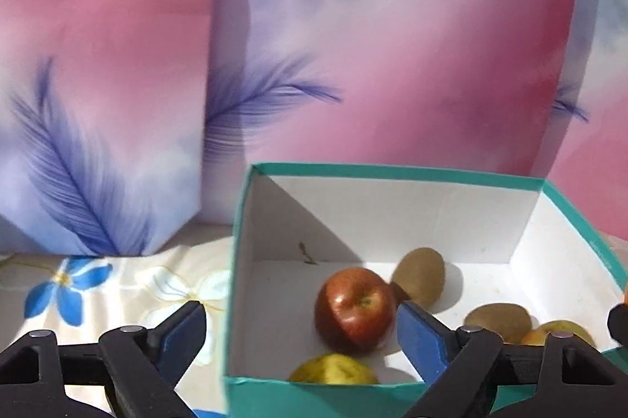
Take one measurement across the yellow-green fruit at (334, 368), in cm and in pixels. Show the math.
Real size ≈ 4.8 cm
Opposite edges: (297, 368), (372, 370)
Apparent size = √((372 − 297)² + (370 − 368)²) = 75 px
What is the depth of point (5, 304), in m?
0.316
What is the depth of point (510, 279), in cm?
39.2
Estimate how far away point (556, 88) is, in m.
0.402
